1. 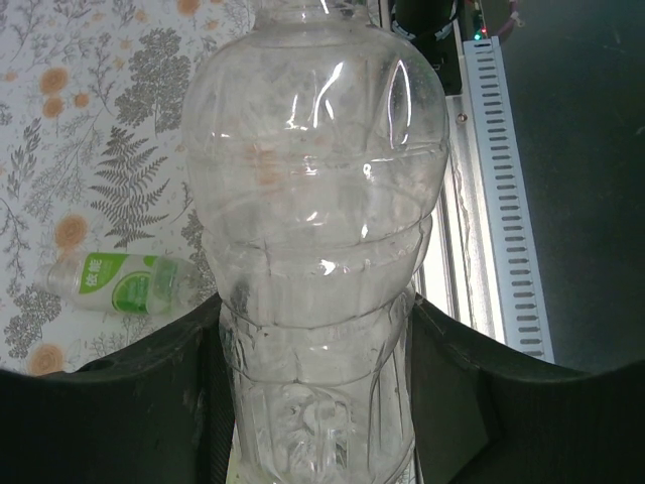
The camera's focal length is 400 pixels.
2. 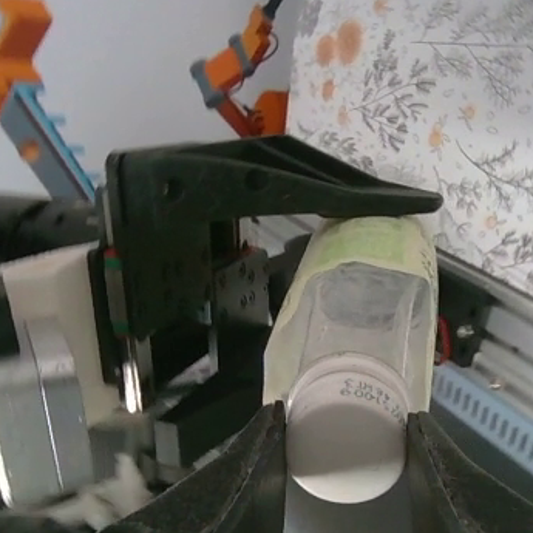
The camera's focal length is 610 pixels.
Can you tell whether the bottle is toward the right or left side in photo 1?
Left.
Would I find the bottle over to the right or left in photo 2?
Right.
